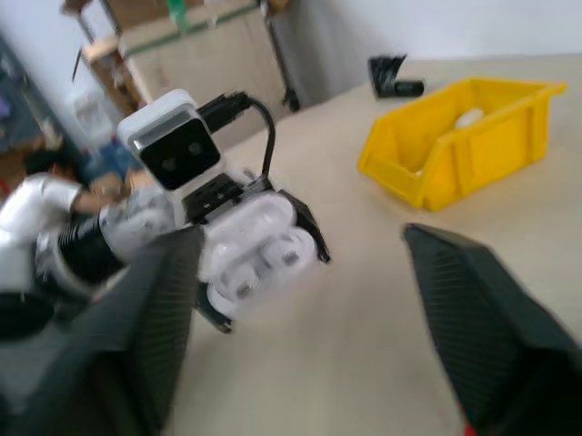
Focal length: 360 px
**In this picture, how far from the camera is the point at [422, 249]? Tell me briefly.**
The depth is 9.2 cm.

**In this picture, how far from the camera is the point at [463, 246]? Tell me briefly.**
The depth is 7.6 cm.

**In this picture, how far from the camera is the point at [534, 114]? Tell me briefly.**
The depth is 35.9 cm.

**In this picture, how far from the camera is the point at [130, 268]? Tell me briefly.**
The depth is 7.4 cm.

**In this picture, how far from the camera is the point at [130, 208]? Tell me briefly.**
The depth is 30.2 cm.

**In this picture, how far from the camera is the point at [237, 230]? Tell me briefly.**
The depth is 16.6 cm.

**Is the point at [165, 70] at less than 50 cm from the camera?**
no

